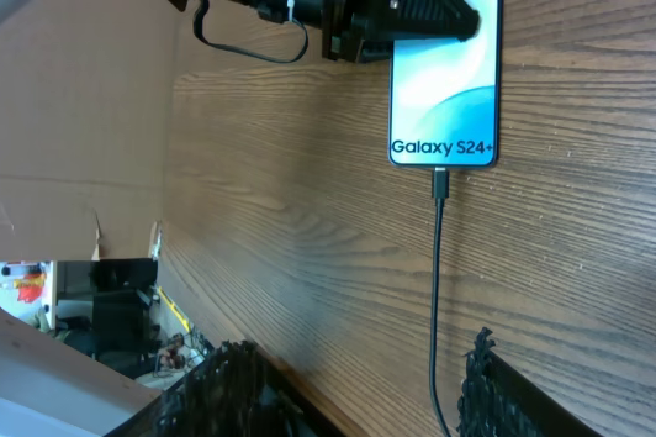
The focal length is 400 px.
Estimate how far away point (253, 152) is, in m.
0.546
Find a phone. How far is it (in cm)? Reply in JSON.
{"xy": [444, 69], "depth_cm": 29.4}
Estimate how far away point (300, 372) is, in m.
0.460
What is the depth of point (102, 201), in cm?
75.9
